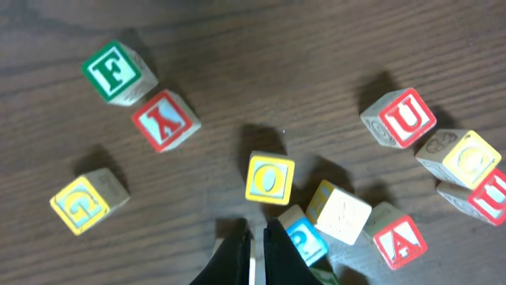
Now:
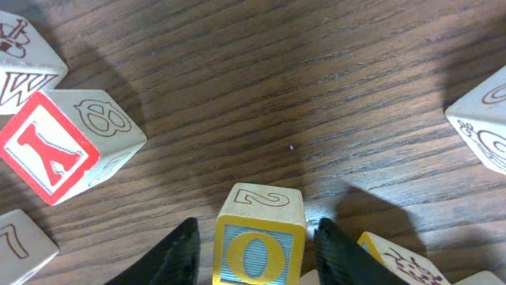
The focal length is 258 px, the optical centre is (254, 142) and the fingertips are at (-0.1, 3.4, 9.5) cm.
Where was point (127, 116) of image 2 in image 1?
[191, 111]
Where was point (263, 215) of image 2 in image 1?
[273, 157]
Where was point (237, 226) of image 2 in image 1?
[260, 162]
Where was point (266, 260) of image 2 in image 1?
[274, 181]
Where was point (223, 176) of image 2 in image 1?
[245, 147]
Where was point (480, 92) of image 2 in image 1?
[373, 106]
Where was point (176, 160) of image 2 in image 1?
[218, 137]
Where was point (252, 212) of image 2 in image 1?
[268, 156]
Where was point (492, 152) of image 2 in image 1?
[378, 133]
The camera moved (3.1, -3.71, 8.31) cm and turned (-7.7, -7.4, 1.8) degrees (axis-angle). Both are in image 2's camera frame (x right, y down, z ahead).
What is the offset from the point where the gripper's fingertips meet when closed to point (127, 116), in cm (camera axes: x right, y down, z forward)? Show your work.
Same point in image 1: (191, 111)
Lens distortion: small
With the camera's turn undone = (191, 111) rotated by (7.7, 7.4, -1.8) degrees = (223, 78)
Disparity in x = 223 - 127 = 96 px
Pixels from centre = 223 - 254 = -31 px
Depth = (focal length * move right - pixels from centre * move ahead) / disparity = (258 * 3.1 - (-31) * 8.31) / 96 = (799.8 - (-257.61)) / 96 = 1057.41 / 96 = 11.0 cm
Right of the camera = (x - centre x) * depth / focal length = (127 - 254) * 11.0 / 258 = -5.4 cm
Down from the camera = (y - centre y) * depth / focal length = (116 - 142) * 11.0 / 258 = -1.1 cm
Offset = (right, down, depth) - fingertips = (-5.4, -1.1, 11.0) - (-0.1, 3.4, 9.5) = (-5.3, -4.5, 1.5) cm
Is that point where the fingertips would close? no
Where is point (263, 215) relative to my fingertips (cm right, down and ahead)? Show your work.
Same point in image 1: (273, 157)
Lens distortion: small
With the camera's turn undone = (273, 157) rotated by (7.7, 7.4, -1.8) degrees = (307, 121)
Disparity in y = 121 - 215 = -94 px
Pixels from centre = 121 - 142 = -21 px
Depth = (focal length * move down - pixels from centre * move ahead) / disparity = (258 * (-3.71) - (-21) * 8.31) / (-94) = (-957.18 - (-174.51)) / (-94) = -782.67 / (-94) = 8.3 cm
Right of the camera = (x - centre x) * depth / focal length = (263 - 254) * 8.3 / 258 = 0.3 cm
Down from the camera = (y - centre y) * depth / focal length = (215 - 142) * 8.3 / 258 = 2.3 cm
Offset = (right, down, depth) - fingertips = (0.3, 2.3, 8.3) - (-0.1, 3.4, 9.5) = (0.4, -1.1, -1.2) cm
Is that point where the fingertips would close? maybe
